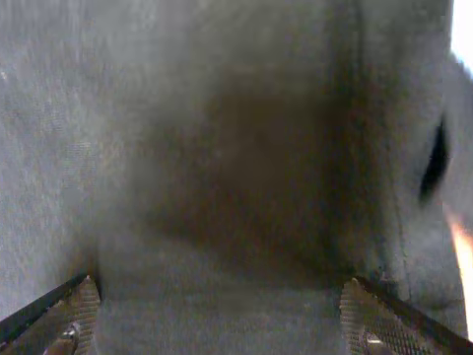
[INFO] camera depth of the garment at (214, 151): 0.088 metres
[INFO] side offset the garment at (214, 151): Left by 0.001 metres
